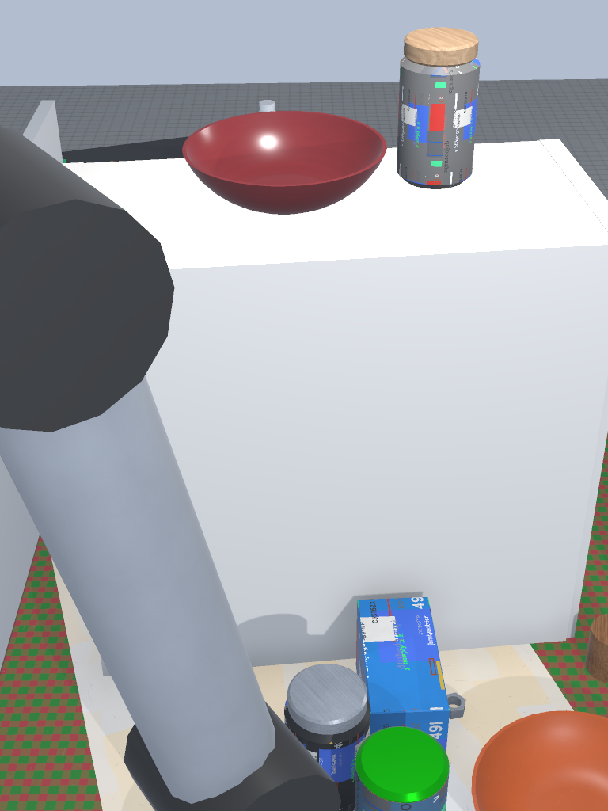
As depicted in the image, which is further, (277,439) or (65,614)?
(65,614)

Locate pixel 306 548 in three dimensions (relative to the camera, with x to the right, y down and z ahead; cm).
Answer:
(0.2, 12.1, 98.3)

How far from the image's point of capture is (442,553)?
3.288 feet

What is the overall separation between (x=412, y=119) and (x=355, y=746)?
19.09 inches

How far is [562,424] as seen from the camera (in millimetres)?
938

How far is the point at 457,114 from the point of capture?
2.955 feet

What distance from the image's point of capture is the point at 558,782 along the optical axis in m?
0.940

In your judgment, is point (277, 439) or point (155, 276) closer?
point (155, 276)

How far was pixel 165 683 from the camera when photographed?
2.185 feet

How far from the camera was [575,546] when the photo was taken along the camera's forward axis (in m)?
1.014

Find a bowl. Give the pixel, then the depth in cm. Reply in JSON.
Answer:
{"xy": [284, 159], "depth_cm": 96.9}

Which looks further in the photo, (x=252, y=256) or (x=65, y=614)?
(x=65, y=614)

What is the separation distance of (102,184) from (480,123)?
409.3 cm

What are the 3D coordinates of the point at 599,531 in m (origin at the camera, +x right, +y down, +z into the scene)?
(0.308, 0.131, 1.208)

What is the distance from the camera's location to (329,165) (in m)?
0.957

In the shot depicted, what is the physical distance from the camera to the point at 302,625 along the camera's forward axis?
3.386 feet

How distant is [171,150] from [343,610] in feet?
5.224

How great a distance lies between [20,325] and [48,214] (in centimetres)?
4.9
